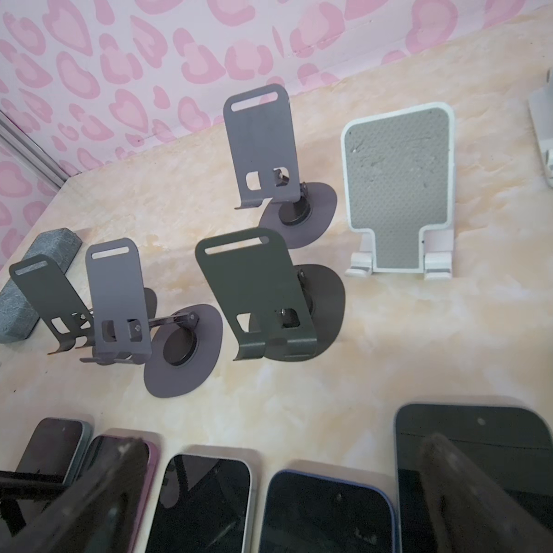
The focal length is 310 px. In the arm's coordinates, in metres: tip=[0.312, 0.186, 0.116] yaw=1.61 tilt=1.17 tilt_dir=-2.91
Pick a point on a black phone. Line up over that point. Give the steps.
Black phone: at (330, 515)
Going straight down, the gripper lands at: (354, 489)
Gap right in the image ~ -0.014 m
Gap up in the image ~ -0.009 m
Image right, in the arm's axes = (cos(yaw), sin(yaw)) = (cos(1.61), sin(1.61)) = (-0.039, 0.999)
Image up, in the arm's axes = (-sin(yaw), cos(yaw)) = (-0.999, -0.039)
Move = gap right * image right + gap up * image up = -0.014 * (-0.039, 0.999) + (-0.009) * (-0.999, -0.039) = (0.010, -0.014) m
Target = tip + move = (0.312, 0.186) + (0.010, -0.014) = (0.322, 0.172) m
Distance to move = sqrt(0.010**2 + (-0.014)**2) = 0.017 m
Already lined up (within 0.02 m)? 0.017 < 0.02, so yes
